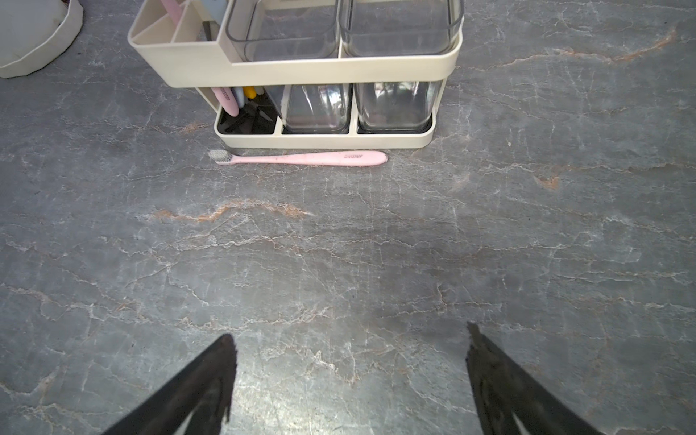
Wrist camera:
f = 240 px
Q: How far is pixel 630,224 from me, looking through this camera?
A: 204 mm
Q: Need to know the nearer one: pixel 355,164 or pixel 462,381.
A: pixel 462,381
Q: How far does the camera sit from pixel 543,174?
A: 225 mm
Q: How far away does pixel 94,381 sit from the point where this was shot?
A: 214 mm
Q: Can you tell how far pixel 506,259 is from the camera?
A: 206 mm
